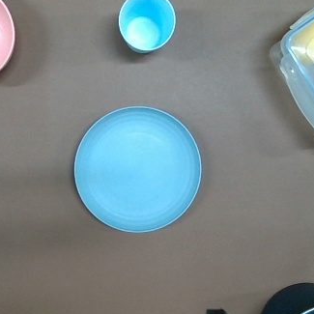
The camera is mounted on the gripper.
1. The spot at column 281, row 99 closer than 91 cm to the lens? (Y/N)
Y
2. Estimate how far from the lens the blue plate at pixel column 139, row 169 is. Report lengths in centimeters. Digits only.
59.9
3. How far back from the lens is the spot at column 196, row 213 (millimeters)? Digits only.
620
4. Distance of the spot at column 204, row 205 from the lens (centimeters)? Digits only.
62.0
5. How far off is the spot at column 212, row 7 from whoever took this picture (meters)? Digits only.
0.590
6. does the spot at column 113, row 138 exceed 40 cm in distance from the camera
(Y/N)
Y
